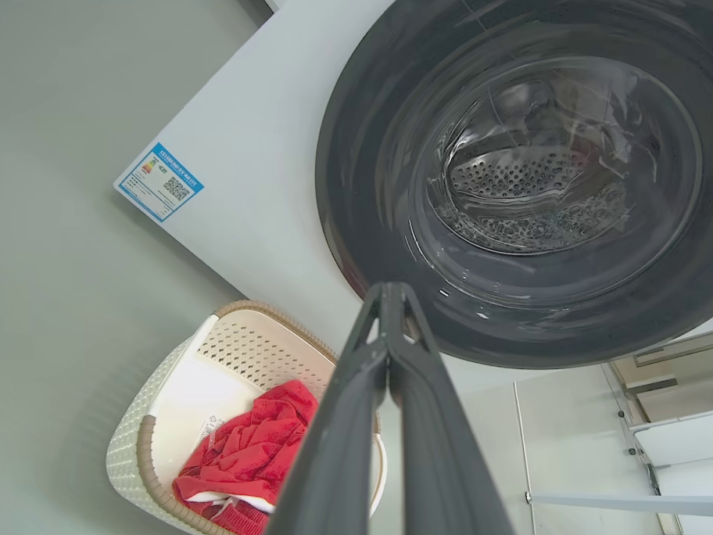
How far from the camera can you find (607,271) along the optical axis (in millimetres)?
448

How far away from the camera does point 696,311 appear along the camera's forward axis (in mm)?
408

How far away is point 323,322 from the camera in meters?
0.60

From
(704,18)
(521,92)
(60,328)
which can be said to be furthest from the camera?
(60,328)

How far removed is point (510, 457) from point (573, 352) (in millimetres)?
972

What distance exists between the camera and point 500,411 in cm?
135.1

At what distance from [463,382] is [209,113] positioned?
1.749ft

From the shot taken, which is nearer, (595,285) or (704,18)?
(704,18)

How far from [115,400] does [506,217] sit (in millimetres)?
515

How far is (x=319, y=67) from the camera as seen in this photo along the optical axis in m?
0.36

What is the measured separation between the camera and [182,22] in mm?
813

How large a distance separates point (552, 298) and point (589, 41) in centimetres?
30.7

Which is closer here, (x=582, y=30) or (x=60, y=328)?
(x=582, y=30)

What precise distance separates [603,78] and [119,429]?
1.965ft

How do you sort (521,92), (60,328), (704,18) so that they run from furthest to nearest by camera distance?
(60,328) > (521,92) > (704,18)

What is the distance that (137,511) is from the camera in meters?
0.42

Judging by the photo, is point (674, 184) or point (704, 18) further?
point (674, 184)

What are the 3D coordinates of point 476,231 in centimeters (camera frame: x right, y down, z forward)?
(15.3, -4.5, 47.6)

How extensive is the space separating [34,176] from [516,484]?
1457 millimetres

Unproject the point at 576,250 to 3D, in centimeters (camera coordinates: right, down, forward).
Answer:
(28.0, -2.2, 46.3)

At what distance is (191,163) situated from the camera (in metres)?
0.47

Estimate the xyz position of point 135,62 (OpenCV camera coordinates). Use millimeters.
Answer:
(-378, -352, 676)

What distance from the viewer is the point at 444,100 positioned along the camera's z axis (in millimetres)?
354
